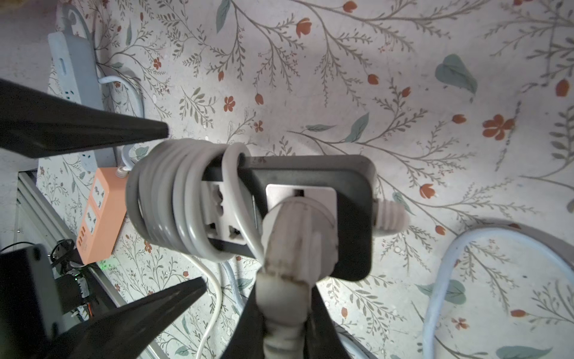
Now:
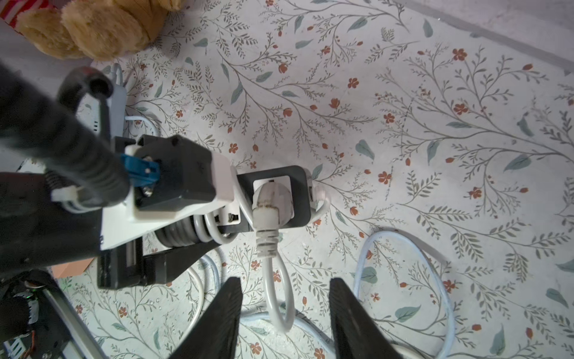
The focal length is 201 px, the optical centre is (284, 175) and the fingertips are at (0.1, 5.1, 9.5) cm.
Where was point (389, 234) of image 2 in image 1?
[498, 233]
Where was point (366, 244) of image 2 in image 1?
[452, 248]
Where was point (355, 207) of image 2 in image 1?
[430, 185]
